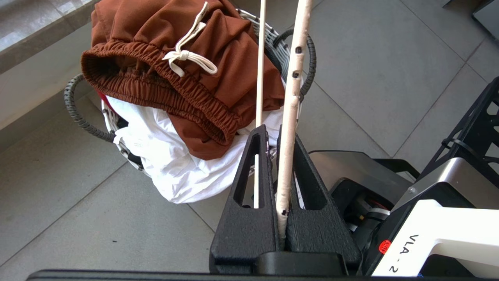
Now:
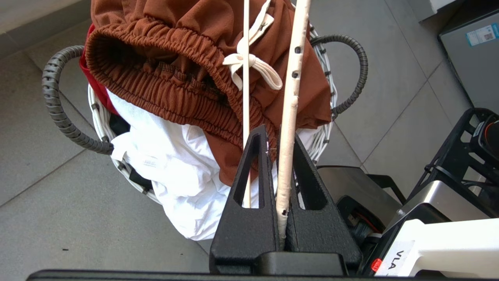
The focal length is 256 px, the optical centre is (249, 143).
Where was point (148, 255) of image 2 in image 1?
[179, 249]
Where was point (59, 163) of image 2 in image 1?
[109, 174]
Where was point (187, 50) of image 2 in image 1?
[133, 53]
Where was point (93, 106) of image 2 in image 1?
[103, 110]
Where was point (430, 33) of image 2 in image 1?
[460, 14]
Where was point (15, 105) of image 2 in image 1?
[80, 133]
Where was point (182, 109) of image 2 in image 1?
[140, 94]
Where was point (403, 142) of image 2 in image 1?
[444, 132]
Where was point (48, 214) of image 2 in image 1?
[102, 213]
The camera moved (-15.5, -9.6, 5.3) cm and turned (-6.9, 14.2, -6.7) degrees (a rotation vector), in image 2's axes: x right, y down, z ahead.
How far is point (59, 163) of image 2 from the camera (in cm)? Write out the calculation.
Same point in image 1: (109, 174)
Lens distortion: small
With the camera's turn undone = (109, 174) rotated by (6.9, -14.2, 6.7) degrees = (11, 122)
Disparity in x = 11 - 59 = -48 px
Pixels from centre = 11 - 249 = -238 px
Depth = (focal length * move right - pixels from centre * move ahead) / disparity = (256 * (-15.5) - (-238) * 5.3) / (-48) = (-3968 - (-1261.4)) / (-48) = -2706.6 / (-48) = 56.4 cm
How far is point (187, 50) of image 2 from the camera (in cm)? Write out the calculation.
Same point in image 1: (133, 53)
Lens distortion: small
With the camera's turn undone = (133, 53) rotated by (6.9, -14.2, 6.7) degrees = (51, -23)
Disparity in x = 51 - 187 = -136 px
Pixels from centre = 51 - 249 = -198 px
Depth = (focal length * move right - pixels from centre * move ahead) / disparity = (256 * (-15.5) - (-198) * 5.3) / (-136) = (-3968 - (-1049.4)) / (-136) = -2918.6 / (-136) = 21.5 cm
